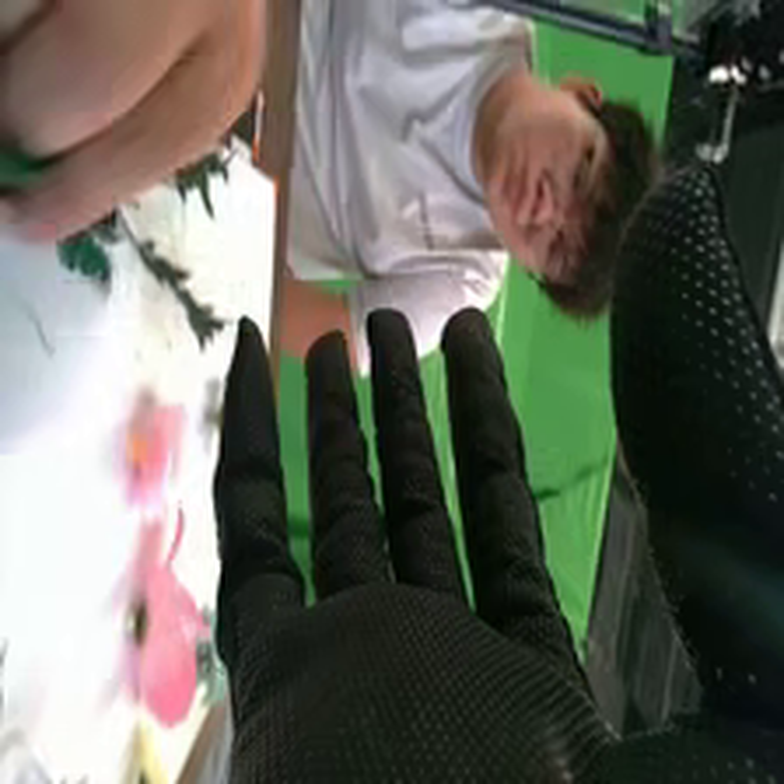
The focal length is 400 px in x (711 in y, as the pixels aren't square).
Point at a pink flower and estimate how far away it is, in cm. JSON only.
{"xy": [166, 628], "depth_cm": 24.2}
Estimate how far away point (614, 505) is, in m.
2.975
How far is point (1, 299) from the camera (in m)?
0.150
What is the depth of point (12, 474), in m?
0.159
